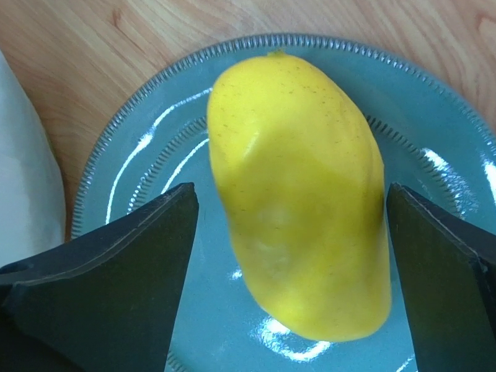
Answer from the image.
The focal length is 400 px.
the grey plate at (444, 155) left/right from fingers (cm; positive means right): 6.4
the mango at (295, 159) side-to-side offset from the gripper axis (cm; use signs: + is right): 0.2
